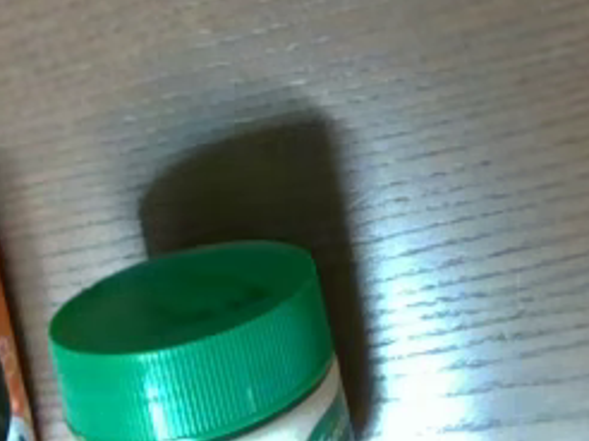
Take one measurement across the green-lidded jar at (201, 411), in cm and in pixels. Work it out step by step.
Actual size ≈ 6.0 cm
Edge pixels: (72, 438), (339, 384)
Size in pixels = √((339 − 72)² + (438 − 384)²) = 272 px
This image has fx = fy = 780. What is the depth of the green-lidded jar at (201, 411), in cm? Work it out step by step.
Distance from the camera = focal length × actual size ÷ size in pixels = 780 × 6.0 ÷ 272 = 17.2 cm
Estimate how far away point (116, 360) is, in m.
0.159
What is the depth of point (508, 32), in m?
0.208
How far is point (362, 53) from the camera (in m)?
0.212
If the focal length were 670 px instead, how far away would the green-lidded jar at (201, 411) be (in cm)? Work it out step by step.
Distance from the camera = focal length × actual size ÷ size in pixels = 670 × 6.0 ÷ 272 = 14.8 cm
